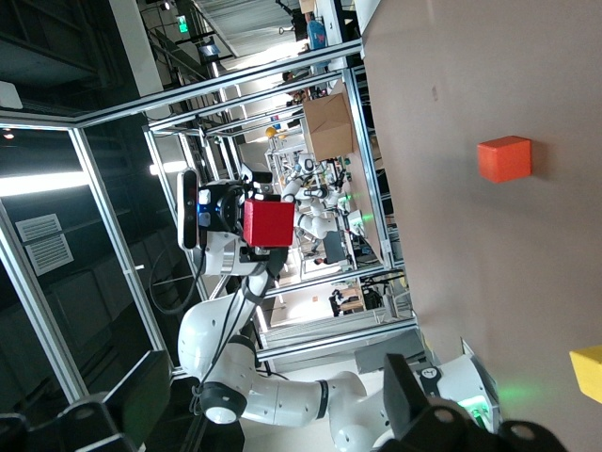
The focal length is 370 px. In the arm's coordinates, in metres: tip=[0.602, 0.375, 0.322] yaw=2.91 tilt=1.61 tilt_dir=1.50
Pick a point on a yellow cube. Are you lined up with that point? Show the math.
Yellow cube: at (586, 360)
Spot straight below the gripper: right of the image
Gap right in the image ~ 0.221 m, after correcting for the viewing angle (in raw pixels, the point is left of the landing spot)
Gap up in the image ~ -0.193 m
Image right, in the arm's axes = (cos(yaw), sin(yaw)) = (cos(2.91), sin(2.91)) = (-0.973, 0.230)
Image up, in the arm's axes = (-sin(yaw), cos(yaw)) = (-0.230, -0.973)
Move = gap right * image right + gap up * image up = 0.221 * (-0.973, 0.230) + (-0.193) * (-0.230, -0.973) = (-0.171, 0.239) m
Goal = tip + move = (0.602, 0.375) + (-0.171, 0.239) = (0.431, 0.614) m
Length of the move = sqrt((-0.171)**2 + 0.239**2) = 0.294 m
Lined up (within 0.02 m)? 0.294 >= 0.02, so no
